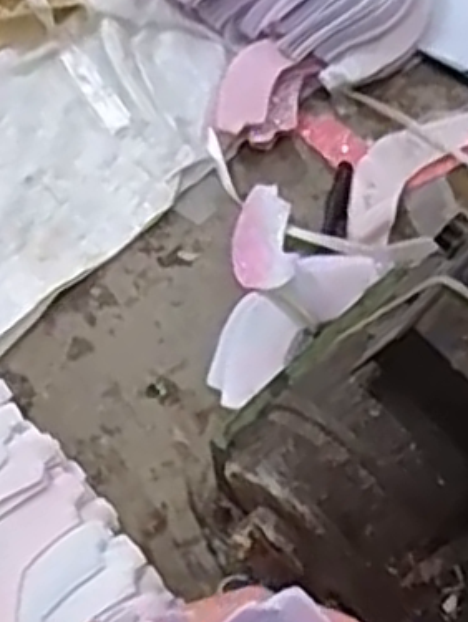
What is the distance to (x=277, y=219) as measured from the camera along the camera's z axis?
66.3 centimetres

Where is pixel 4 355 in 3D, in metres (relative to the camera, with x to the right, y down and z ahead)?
(-0.137, 0.027, 0.625)

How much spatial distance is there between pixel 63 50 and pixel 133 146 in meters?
0.100

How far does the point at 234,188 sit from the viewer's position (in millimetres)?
685

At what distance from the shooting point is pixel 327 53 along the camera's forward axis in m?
0.708

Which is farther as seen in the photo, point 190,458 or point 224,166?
point 224,166

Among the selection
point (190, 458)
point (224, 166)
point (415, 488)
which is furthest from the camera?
point (224, 166)

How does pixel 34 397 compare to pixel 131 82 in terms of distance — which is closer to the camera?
pixel 34 397

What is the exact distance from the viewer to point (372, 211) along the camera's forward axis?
663 millimetres

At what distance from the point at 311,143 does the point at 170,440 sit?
23.5 cm

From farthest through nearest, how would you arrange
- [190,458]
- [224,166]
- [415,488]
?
[224,166] > [190,458] > [415,488]

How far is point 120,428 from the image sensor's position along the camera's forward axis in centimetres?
60.6

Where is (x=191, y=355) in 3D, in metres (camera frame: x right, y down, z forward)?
(-0.025, 0.027, 0.627)

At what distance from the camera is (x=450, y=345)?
382 mm

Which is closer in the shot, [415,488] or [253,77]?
[415,488]

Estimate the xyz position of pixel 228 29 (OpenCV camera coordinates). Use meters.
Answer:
(-0.004, -0.197, 0.738)

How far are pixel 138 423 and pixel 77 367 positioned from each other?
53 mm

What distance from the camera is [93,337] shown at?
2.088 ft

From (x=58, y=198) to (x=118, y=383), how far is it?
14.1 cm

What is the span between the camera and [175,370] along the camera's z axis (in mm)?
623

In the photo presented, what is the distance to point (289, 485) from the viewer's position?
41.6cm

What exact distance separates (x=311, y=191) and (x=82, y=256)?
0.154m

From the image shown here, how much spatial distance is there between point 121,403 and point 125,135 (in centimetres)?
19.6
